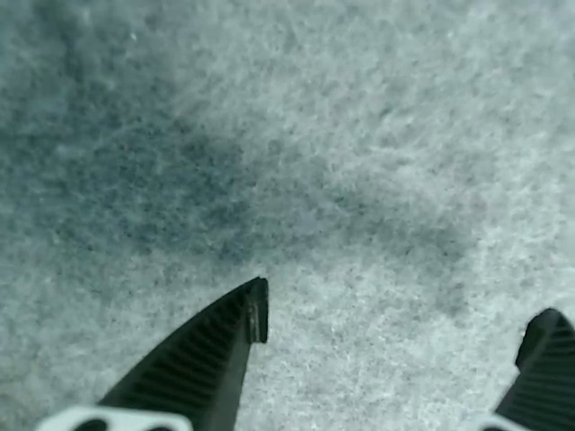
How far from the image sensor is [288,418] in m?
0.15

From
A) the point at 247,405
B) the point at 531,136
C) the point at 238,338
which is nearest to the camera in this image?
the point at 238,338

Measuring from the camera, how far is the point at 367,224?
12.8 cm

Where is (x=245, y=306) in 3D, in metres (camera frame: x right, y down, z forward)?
(-0.014, 0.024, 0.109)

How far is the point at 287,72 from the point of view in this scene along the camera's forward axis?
11.6 centimetres

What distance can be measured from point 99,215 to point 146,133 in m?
0.03

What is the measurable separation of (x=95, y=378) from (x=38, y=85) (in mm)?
97

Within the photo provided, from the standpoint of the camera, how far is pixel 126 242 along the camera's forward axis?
13.0 centimetres

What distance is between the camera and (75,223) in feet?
0.42

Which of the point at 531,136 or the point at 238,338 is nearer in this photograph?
the point at 238,338

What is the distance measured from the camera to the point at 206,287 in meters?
0.13

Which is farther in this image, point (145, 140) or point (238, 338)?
point (145, 140)

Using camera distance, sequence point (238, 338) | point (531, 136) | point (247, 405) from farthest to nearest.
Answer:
1. point (247, 405)
2. point (531, 136)
3. point (238, 338)

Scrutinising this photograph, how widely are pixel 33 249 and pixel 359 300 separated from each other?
0.11 m

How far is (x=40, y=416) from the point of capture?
14.5cm

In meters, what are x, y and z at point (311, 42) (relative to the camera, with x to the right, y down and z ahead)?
(0.004, -0.049, 0.114)

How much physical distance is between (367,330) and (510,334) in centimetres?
4.9

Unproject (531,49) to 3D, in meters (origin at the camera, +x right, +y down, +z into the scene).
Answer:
(0.066, -0.047, 0.115)

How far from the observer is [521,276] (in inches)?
5.24

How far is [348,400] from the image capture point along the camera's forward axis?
145 millimetres

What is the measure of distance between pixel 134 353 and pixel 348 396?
2.98 inches

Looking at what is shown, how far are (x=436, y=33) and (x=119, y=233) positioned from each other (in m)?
0.11

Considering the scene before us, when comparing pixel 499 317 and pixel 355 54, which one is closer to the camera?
pixel 355 54
